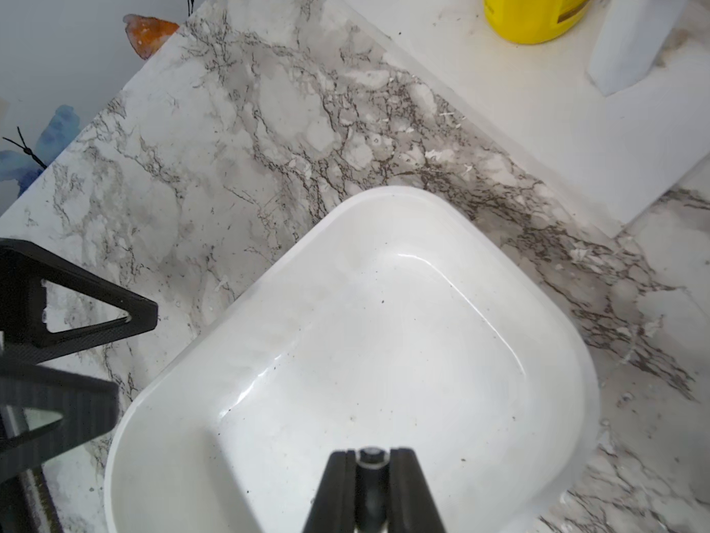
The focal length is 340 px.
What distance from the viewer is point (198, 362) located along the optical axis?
8.30 inches

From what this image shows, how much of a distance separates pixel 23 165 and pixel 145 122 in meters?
0.203

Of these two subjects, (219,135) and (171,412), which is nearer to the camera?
(171,412)

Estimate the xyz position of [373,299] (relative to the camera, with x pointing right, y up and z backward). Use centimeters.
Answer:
(1.4, -2.2, -24.4)

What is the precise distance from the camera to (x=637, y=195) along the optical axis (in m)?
0.200

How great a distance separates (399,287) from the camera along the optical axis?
0.241 meters

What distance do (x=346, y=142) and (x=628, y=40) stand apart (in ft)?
0.617

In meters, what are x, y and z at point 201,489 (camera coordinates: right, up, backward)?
(-0.108, -0.147, -0.241)

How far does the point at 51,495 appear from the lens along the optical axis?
0.273 meters

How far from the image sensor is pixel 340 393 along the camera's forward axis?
0.761 ft

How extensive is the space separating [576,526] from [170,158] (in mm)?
409

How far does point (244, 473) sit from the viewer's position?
0.773ft

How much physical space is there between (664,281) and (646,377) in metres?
0.054

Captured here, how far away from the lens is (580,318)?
204mm

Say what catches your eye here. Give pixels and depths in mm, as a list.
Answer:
- yellow container (538, 4): 220 mm

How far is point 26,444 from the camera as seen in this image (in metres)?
0.103

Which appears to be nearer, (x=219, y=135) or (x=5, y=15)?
(x=219, y=135)

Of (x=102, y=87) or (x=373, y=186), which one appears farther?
(x=102, y=87)
